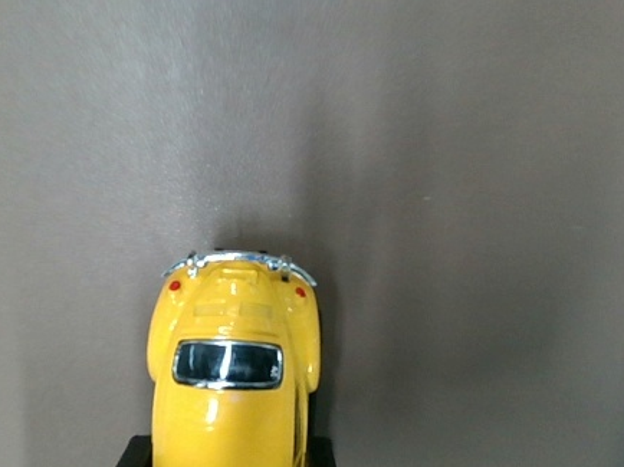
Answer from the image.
Depth estimate for the surface at [98, 365], please. In cm, please. Answer in a sentence.
Answer: From the lens, the surface at [98, 365] is about 18.8 centimetres away.
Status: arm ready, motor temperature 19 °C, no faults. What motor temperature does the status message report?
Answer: 19 °C
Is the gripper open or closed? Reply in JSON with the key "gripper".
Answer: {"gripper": "open"}
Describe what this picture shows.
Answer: A glossy yellow toy car with a chrome bumper sits at the bottom of the view, between two black gripper tips, on a plain grey surface.
What's the depth of the tiny glossy yellow beetle car at [229, 423] in this frame in cm? Answer in a sentence.
Answer: From the lens, the tiny glossy yellow beetle car at [229, 423] is about 13.5 centimetres away.
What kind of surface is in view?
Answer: A plain, smooth grey surface
